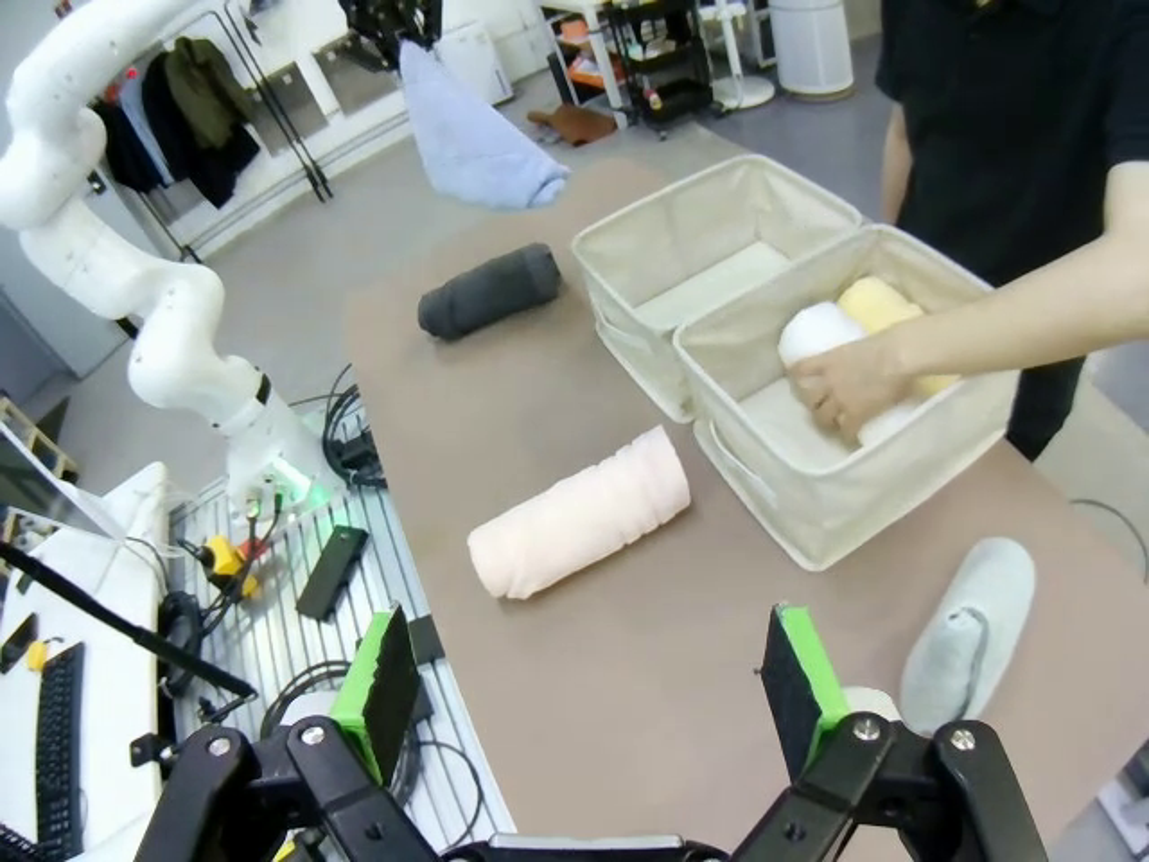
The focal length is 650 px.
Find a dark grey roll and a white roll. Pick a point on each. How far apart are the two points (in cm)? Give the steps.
Dark grey roll: pixel (516, 282), depth ≈ 87.5 cm
White roll: pixel (600, 510), depth ≈ 59.2 cm
Gap in the image plane ≈ 30.0 cm
Depth gap = 87.5 - 59.2 = 28.3 cm
Total distance = sqrt(gap in the image plane^2 + depth gap^2) = sqrt(30.0^2 + 28.3^2) = 41.2 cm
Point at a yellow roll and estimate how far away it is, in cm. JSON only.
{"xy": [868, 300], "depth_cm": 63.2}
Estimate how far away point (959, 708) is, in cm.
39.5
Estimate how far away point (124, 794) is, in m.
0.680
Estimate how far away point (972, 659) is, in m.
0.343
